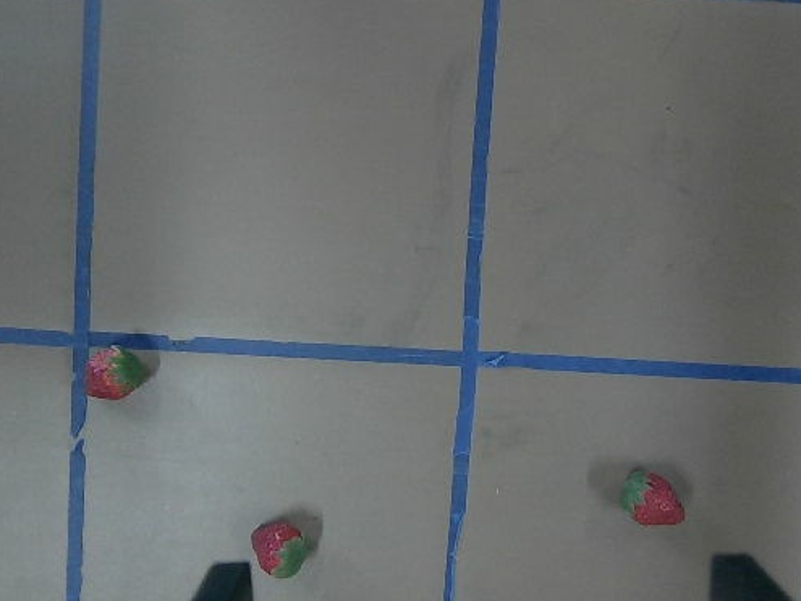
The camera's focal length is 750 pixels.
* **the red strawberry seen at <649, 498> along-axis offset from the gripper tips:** 0.290 m
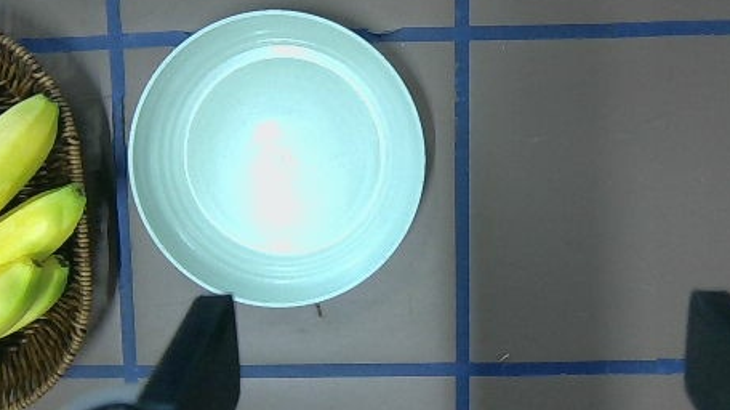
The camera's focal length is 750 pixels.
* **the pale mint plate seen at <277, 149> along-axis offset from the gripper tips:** 0.351 m
